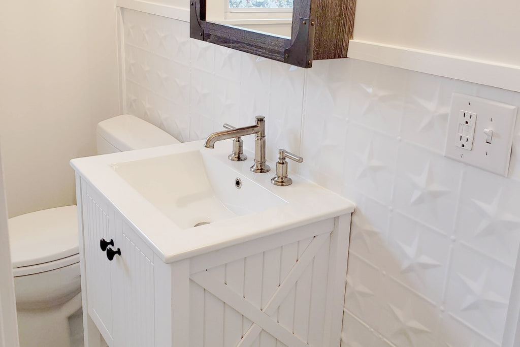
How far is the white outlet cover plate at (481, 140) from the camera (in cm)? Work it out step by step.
Endpoints: (486, 99), (474, 166)
Real span ≈ 11.8 cm
Span in pixels = √((486 - 474)² + (166 - 99)²) = 68 px
Focal length ≈ 550 px
Depth = focal length · real span / span in pixels = 550 · 11.8 / 68 = 95.4 cm
